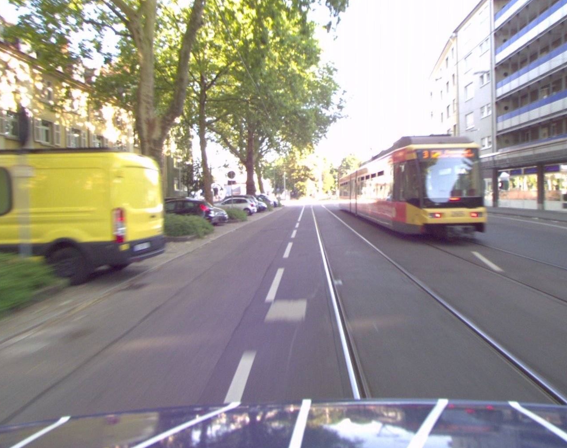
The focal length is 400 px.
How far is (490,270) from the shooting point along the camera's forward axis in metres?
7.99

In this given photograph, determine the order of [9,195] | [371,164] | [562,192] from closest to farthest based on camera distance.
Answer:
[9,195], [371,164], [562,192]

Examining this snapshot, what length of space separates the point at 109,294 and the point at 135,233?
1176 millimetres

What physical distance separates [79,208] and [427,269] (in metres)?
6.81

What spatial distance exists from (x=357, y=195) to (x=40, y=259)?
61.0 ft

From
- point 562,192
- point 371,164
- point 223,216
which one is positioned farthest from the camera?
point 562,192

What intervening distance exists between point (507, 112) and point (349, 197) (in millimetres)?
15718

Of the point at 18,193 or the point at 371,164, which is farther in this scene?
the point at 371,164

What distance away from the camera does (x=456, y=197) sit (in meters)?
13.5

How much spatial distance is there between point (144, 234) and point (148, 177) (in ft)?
4.08

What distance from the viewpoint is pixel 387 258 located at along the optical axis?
9963 mm

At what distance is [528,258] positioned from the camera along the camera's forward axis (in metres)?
9.33

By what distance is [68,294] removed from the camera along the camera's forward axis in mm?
7486

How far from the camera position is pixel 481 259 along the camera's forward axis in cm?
926

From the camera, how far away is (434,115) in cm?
5287

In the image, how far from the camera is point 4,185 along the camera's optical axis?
24.1 feet

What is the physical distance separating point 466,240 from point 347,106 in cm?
3728

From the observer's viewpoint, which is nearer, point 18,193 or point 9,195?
point 18,193

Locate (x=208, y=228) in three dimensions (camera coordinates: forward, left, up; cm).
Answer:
(1668, 301, -16)

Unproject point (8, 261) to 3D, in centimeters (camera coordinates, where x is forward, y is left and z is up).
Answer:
(757, 488, -63)

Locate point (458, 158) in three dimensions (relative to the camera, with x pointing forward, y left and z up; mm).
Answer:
(11356, -5137, 1943)

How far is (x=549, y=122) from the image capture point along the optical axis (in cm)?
2716

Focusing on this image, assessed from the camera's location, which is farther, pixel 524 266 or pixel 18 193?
pixel 524 266
